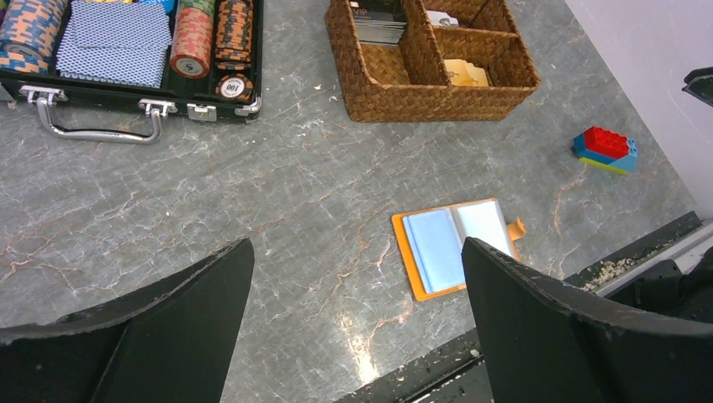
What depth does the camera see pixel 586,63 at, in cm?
It's roughly 68.9 cm from the lens.
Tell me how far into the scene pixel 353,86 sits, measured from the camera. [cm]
I'd estimate 44.2 cm.
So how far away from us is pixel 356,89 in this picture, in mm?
Roughly 437 mm from the viewpoint.
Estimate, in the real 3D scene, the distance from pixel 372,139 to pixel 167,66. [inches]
Around 9.8 in, point to point.
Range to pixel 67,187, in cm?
I'd say 34.5 cm.
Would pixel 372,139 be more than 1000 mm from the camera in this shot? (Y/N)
N
